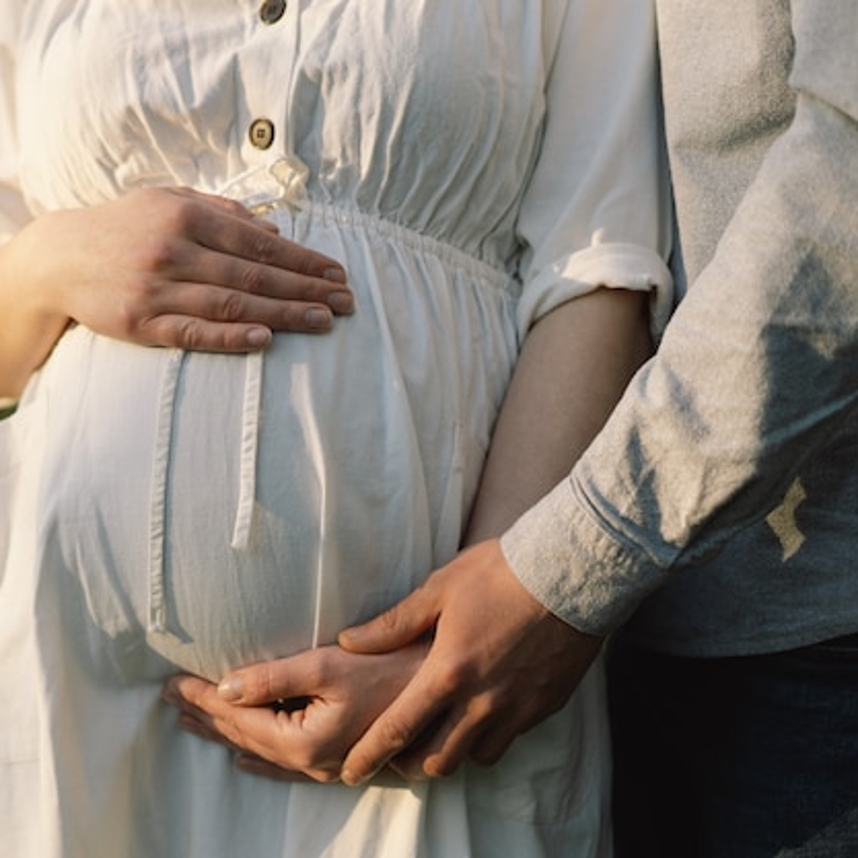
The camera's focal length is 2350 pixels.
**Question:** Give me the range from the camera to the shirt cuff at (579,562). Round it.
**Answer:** 136 centimeters or so.

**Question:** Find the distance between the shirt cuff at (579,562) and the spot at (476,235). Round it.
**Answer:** Looks like 27 centimeters.

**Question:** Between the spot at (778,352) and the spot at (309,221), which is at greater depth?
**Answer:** The spot at (309,221) is further away.

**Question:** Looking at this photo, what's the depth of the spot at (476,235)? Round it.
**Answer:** It's 154 centimeters away.

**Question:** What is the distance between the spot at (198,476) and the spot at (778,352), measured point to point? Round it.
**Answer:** Straight line: 36 centimeters.

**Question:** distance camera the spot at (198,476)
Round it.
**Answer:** The spot at (198,476) sits about 145 centimeters away.

